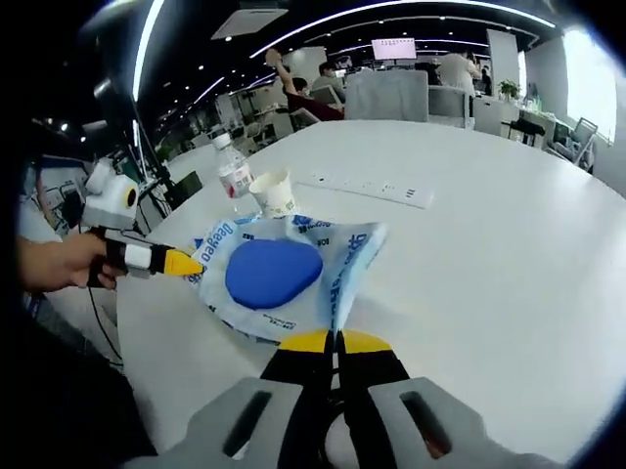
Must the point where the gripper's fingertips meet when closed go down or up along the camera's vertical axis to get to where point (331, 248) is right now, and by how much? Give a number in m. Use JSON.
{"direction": "up", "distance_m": 0.047}

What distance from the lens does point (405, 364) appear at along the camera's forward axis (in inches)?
6.44

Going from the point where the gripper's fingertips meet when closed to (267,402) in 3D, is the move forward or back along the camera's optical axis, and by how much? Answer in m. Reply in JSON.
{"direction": "back", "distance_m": 0.077}

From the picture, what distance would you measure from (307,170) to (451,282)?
17.36 inches

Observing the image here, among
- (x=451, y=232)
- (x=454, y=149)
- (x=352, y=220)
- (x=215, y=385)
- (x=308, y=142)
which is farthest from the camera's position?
(x=308, y=142)

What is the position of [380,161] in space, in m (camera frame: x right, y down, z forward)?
(0.129, -0.192, 0.482)

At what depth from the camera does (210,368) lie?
0.189 m

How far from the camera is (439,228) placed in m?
0.281

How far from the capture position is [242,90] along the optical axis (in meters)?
4.042

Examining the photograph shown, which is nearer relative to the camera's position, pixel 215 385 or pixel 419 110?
pixel 215 385

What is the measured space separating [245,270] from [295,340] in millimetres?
115

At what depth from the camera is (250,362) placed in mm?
194

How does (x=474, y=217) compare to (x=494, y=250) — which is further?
(x=474, y=217)

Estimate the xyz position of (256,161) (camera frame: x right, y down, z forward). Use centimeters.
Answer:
(-27.4, -29.0, 71.0)

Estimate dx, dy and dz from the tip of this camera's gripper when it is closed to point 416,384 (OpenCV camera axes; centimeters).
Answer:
(1.9, -0.4, -7.3)

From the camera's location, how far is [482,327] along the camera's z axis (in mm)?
163

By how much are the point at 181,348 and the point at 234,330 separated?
0.341ft

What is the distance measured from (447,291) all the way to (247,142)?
15.689 feet

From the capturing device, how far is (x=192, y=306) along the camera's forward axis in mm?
268

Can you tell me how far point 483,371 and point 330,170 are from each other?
0.501 meters

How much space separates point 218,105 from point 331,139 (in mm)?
5255

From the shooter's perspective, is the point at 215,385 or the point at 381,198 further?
the point at 381,198

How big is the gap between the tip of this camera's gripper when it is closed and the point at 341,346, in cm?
3.4

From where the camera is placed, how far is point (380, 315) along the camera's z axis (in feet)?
0.690

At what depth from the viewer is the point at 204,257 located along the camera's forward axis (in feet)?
0.711

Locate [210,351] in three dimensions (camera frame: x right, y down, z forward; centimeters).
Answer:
(-15.5, 14.7, 20.8)

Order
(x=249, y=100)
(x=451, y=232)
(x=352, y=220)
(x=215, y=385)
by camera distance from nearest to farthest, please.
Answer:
(x=215, y=385) < (x=451, y=232) < (x=352, y=220) < (x=249, y=100)
